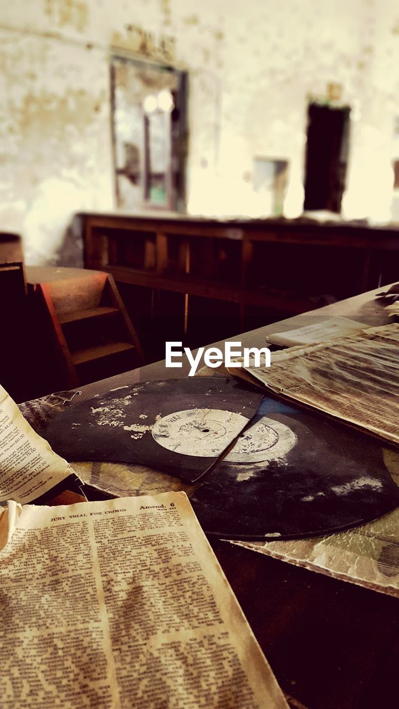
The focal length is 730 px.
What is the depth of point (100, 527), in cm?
57.5
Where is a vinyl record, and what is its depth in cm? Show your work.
Pixel: (158, 424)
Edge pixels: (45, 437), (256, 409)
Apparent span = sqrt((256 - 45)^2 + (437 - 409)^2) = 213 px
True span: about 20.0 cm
Depth = focal length * true span / apparent span = 730 * 20.0 / 213 = 68.5 cm
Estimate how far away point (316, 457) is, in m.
0.64
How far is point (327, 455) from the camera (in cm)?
64.6
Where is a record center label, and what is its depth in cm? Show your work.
Pixel: (221, 434)
Edge pixels: (152, 430), (295, 442)
Apparent span = sqrt((295 - 152)^2 + (442 - 430)^2) = 144 px
True span: about 13.2 cm
Depth = focal length * true span / apparent span = 730 * 13.2 / 144 = 66.9 cm
